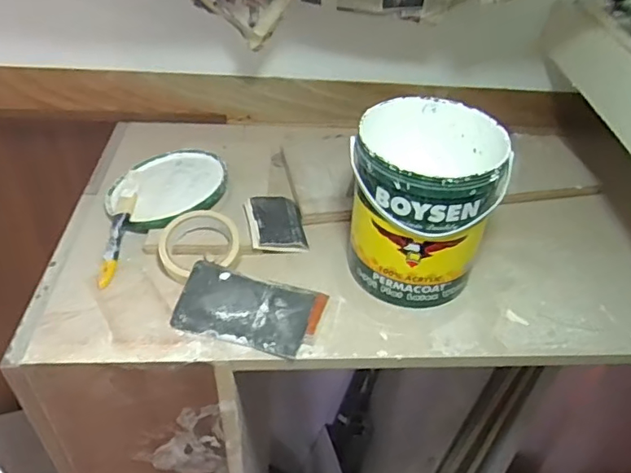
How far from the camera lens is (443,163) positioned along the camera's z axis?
70.5cm

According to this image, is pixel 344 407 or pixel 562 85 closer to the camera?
pixel 562 85

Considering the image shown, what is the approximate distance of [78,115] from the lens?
98.2cm

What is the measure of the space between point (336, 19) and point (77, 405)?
0.634 metres

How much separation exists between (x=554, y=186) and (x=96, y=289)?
27.61 inches

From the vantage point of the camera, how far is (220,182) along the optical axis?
761mm

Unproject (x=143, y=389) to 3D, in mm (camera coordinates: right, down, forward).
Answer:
(-196, 175, 645)

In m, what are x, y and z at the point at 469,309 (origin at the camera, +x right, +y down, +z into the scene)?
(0.193, 0.092, 0.680)

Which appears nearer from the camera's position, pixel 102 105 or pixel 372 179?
pixel 372 179

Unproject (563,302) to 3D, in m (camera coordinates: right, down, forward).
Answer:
(0.315, 0.084, 0.683)

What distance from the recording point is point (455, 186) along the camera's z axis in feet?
1.791

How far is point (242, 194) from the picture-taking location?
0.795 m

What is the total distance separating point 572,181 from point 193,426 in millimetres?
667

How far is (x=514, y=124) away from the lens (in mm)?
946

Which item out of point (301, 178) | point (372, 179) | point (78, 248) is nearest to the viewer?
point (372, 179)

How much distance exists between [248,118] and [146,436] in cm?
52.9

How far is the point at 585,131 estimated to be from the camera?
2.706ft

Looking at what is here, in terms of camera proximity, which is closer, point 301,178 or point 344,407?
point 301,178

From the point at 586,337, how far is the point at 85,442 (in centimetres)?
64.9

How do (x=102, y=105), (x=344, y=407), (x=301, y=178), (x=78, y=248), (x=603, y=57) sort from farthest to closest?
(x=344, y=407) > (x=102, y=105) > (x=301, y=178) > (x=78, y=248) > (x=603, y=57)

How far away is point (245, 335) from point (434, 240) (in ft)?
0.772

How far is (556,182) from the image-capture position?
34.76 inches

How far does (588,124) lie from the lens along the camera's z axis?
0.809m
